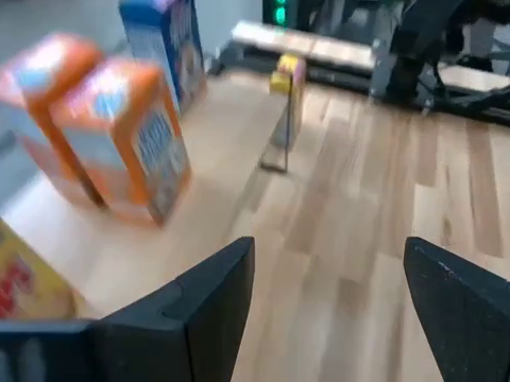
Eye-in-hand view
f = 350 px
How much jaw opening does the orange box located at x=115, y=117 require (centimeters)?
8.1 cm
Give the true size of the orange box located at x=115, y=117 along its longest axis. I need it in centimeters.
12.2 cm
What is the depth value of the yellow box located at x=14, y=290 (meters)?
0.191 m
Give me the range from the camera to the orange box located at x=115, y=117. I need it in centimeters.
21.5 cm
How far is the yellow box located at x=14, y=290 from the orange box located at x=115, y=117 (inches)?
4.5 in
